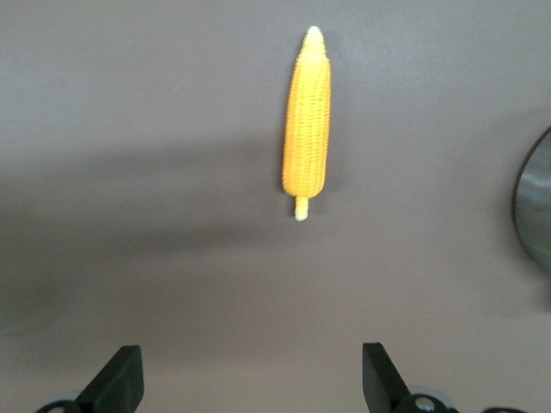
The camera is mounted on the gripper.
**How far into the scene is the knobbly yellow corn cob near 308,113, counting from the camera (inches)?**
About 15.8 inches.

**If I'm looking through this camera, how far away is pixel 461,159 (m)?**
About 0.444 meters.

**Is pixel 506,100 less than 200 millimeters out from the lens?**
No.

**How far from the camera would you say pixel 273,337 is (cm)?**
About 52.2 centimeters.

